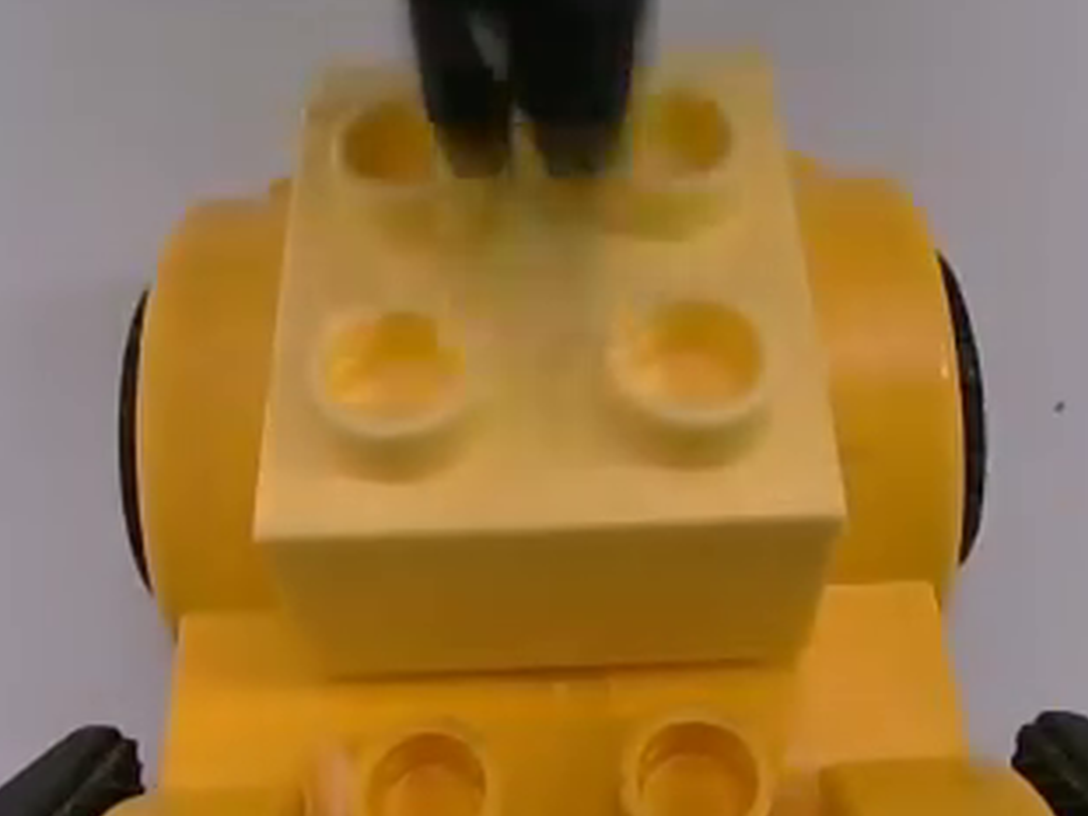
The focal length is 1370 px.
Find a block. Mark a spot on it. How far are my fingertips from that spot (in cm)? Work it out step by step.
Where the fingertips would meet: pixel (586, 800), depth ≈ 9.5 cm
Block: pixel (554, 439), depth ≈ 7.6 cm
Ahead = object depth − fingertip depth = 7.6 − 9.5 = -1.9 cm
Right of the fingertips ≈ -0.2 cm
Down from the fingertips ≈ -2.7 cm
Straight-line distance = √(ahead² + right² + down²) = √((-1.9)² + (-0.2)² + (-2.7)²) = 3.3 cm
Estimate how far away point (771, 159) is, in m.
0.086
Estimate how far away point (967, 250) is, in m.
0.136
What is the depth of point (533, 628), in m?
0.083
